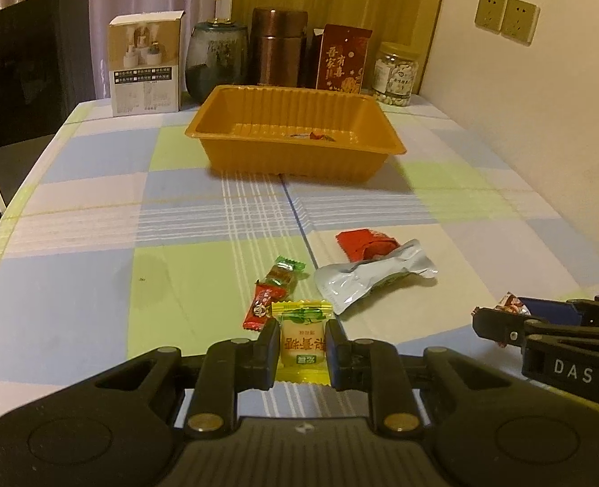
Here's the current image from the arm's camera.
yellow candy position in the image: <303, 343>
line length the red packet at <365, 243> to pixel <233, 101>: 35.9 centimetres
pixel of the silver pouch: <370, 280>
